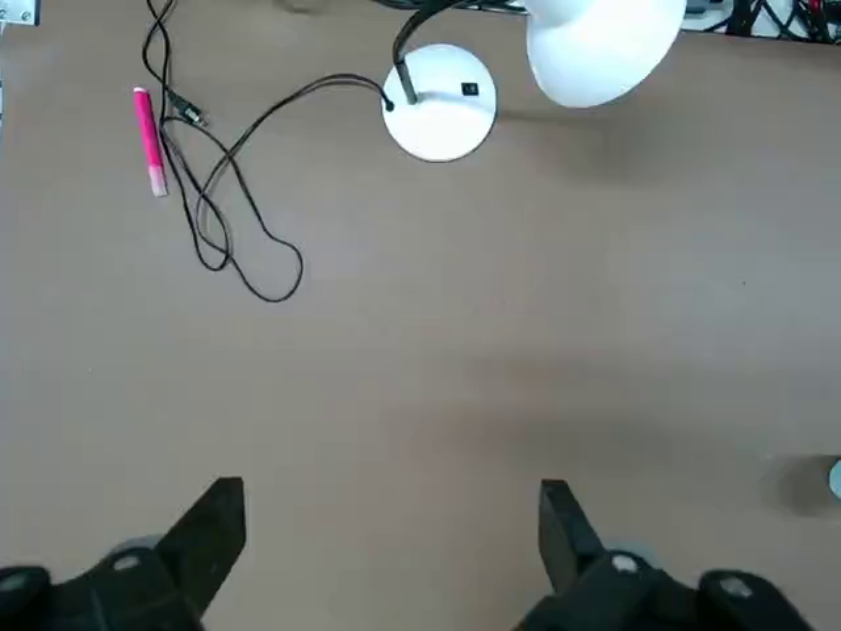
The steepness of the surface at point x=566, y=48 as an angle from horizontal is 64 degrees.
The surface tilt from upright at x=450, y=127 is 85 degrees.
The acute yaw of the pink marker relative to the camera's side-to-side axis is 81 degrees.
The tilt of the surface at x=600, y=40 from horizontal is 44 degrees.
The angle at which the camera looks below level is 88 degrees.
